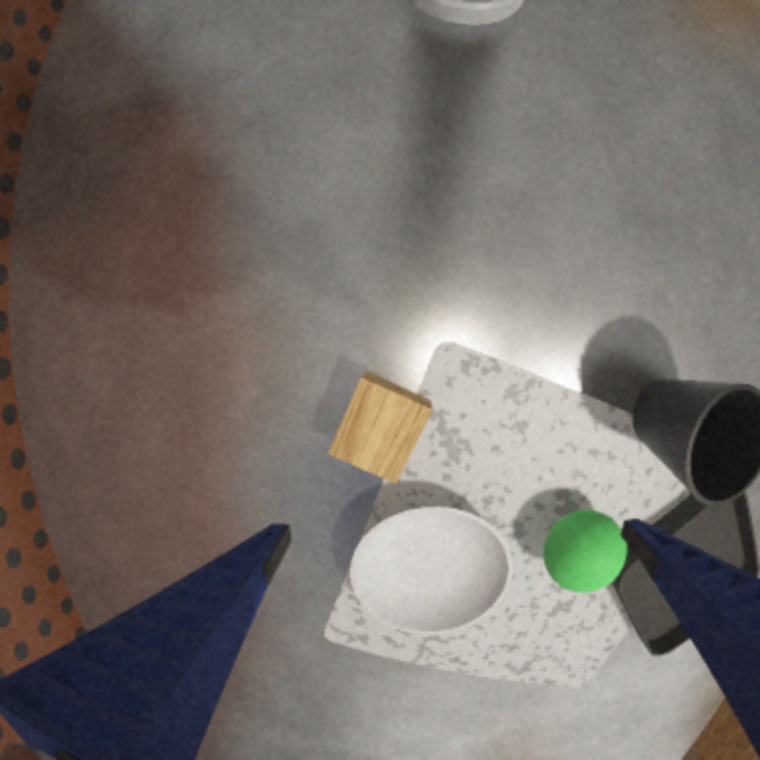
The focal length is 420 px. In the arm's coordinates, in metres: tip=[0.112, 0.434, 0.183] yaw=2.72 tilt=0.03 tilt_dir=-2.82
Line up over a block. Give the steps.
Block: at (380, 426)
Where the gripper would land: (432, 404)
Gap right in the picture ≈ -0.030 m
Gap up in the picture ≈ -0.007 m
Picture right, in the arm's axes = (cos(yaw), sin(yaw)) = (cos(2.72), sin(2.72)) = (-0.912, 0.409)
Picture up, in the arm's axes = (-sin(yaw), cos(yaw)) = (-0.409, -0.912)
Move = gap right * picture right + gap up * picture up = -0.030 * (-0.912, 0.409) + (-0.007) * (-0.409, -0.912) = (0.030, -0.006) m
Target = tip + move = (0.112, 0.434) + (0.030, -0.006) = (0.142, 0.428) m
Length of the move = sqrt(0.030^2 + (-0.006)^2) = 0.031 m
Lined up before moving (within 0.02 m)? 0.031 >= 0.02, so no
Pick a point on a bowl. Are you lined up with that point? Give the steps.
Bowl: at (432, 570)
Where the gripper would land: (432, 404)
Gap right in the picture ≈ 0.003 m
Gap up in the picture ≈ -0.121 m
Picture right, in the arm's axes = (cos(yaw), sin(yaw)) = (cos(2.72), sin(2.72)) = (-0.912, 0.409)
Picture up, in the arm's axes = (-sin(yaw), cos(yaw)) = (-0.409, -0.912)
Move = gap right * picture right + gap up * picture up = 0.003 * (-0.912, 0.409) + (-0.121) * (-0.409, -0.912) = (0.047, 0.112) m
Target = tip + move = (0.112, 0.434) + (0.047, 0.112) = (0.159, 0.546) m
Length of the move = sqrt(0.047^2 + 0.112^2) = 0.121 m
Lined up (within 0.02 m)? 0.121 >= 0.02, so no
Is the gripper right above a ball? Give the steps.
Ball: at (584, 551)
Where the gripper would land: (432, 404)
Gap right in the picture ≈ 0.091 m
Gap up in the picture ≈ -0.080 m
Picture right, in the arm's axes = (cos(yaw), sin(yaw)) = (cos(2.72), sin(2.72)) = (-0.912, 0.409)
Picture up, in the arm's axes = (-sin(yaw), cos(yaw)) = (-0.409, -0.912)
Move = gap right * picture right + gap up * picture up = 0.091 * (-0.912, 0.409) + (-0.080) * (-0.409, -0.912) = (-0.050, 0.110) m
Target = tip + move = (0.112, 0.434) + (-0.050, 0.110) = (0.062, 0.544) m
Length of the move = sqrt((-0.050)^2 + 0.110^2) = 0.121 m
Lined up (within 0.02 m)? 0.121 >= 0.02, so no
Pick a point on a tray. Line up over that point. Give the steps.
Tray: at (707, 533)
Where the gripper would land: (432, 404)
Gap right in the picture ≈ 0.237 m
Gap up in the picture ≈ -0.114 m
Picture right, in the arm's axes = (cos(yaw), sin(yaw)) = (cos(2.72), sin(2.72)) = (-0.912, 0.409)
Picture up, in the arm's axes = (-sin(yaw), cos(yaw)) = (-0.409, -0.912)
Move = gap right * picture right + gap up * picture up = 0.237 * (-0.912, 0.409) + (-0.114) * (-0.409, -0.912) = (-0.170, 0.201) m
Target = tip + move = (0.112, 0.434) + (-0.170, 0.201) = (-0.058, 0.635) m
Length of the move = sqrt((-0.170)^2 + 0.201^2) = 0.263 m
Lined up before moving (within 0.02 m)? 0.263 >= 0.02, so no
